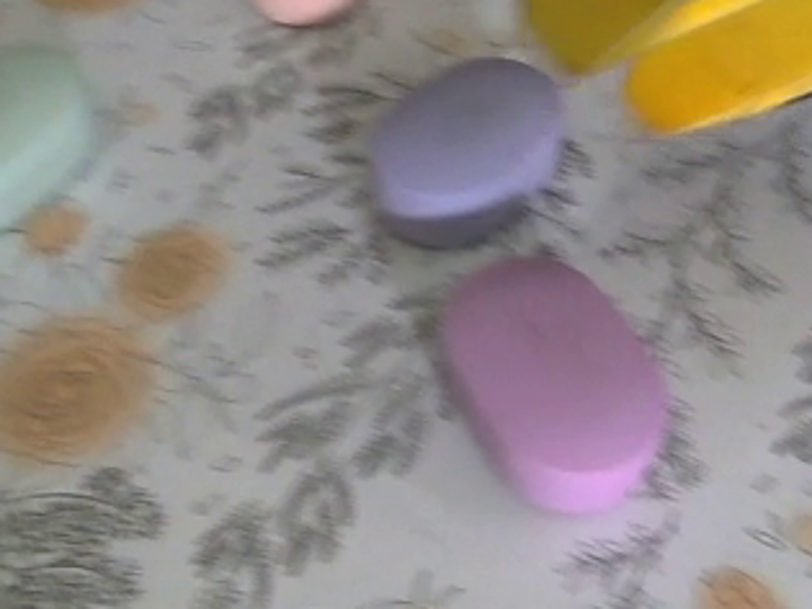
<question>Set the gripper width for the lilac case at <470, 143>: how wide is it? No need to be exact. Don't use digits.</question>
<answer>fifty-nine millimetres</answer>
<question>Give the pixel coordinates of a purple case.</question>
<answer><550, 383></answer>
